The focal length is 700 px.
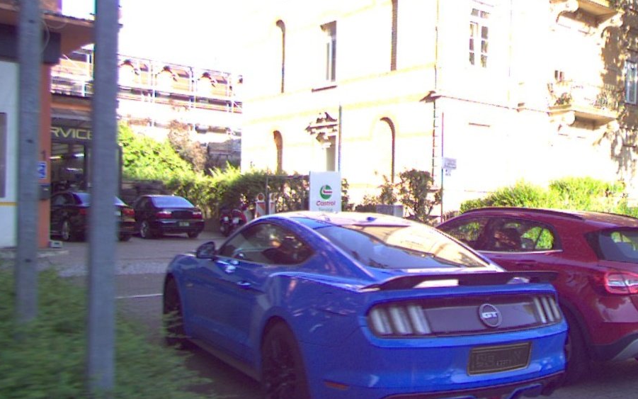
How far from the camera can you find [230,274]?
5723 mm

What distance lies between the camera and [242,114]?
32653 millimetres

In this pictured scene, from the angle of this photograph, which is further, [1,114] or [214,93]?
[214,93]

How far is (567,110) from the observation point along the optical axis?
23.4 metres

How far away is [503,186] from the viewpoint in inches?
761

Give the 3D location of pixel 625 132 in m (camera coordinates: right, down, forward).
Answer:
(12.50, -2.63, 27.28)

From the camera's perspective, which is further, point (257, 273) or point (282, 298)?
point (257, 273)

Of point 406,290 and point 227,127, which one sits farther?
point 227,127

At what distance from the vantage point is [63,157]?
1234 inches

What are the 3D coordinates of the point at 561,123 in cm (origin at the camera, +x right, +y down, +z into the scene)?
(857, -258, 2388)

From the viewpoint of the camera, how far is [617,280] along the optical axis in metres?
5.55

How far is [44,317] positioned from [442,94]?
18510 mm

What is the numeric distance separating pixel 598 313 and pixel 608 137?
2274 centimetres

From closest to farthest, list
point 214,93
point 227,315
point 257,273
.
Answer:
1. point 257,273
2. point 227,315
3. point 214,93

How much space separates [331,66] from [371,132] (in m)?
3.87

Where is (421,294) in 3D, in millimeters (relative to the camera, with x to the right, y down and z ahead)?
(607, 534, 4075)

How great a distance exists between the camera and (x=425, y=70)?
880 inches

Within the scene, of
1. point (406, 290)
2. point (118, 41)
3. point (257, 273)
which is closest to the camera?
point (118, 41)

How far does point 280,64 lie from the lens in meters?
30.2

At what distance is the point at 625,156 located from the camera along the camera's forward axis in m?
27.7

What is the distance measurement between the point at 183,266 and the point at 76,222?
48.0 feet

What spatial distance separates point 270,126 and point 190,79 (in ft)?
86.5

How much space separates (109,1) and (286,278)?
2.21 metres
